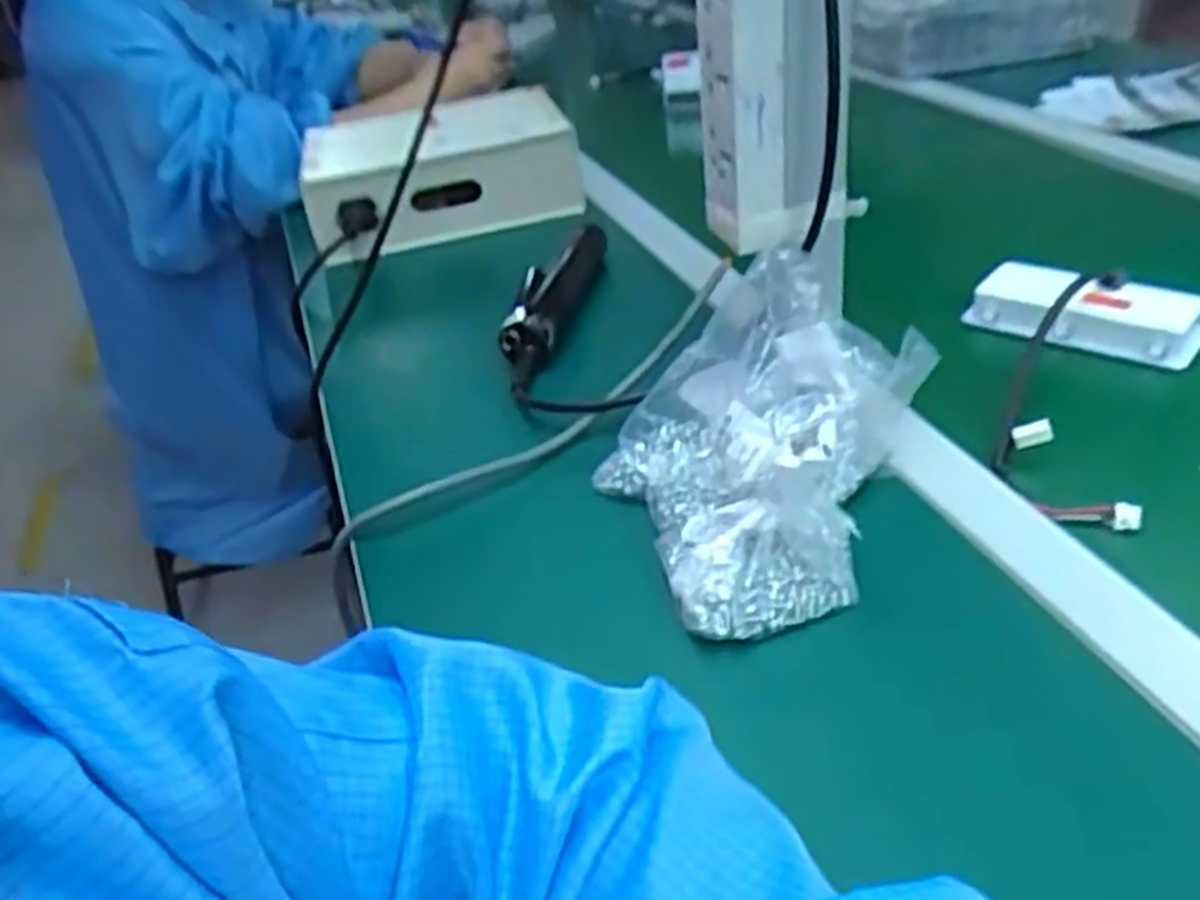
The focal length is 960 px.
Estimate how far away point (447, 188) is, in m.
0.945
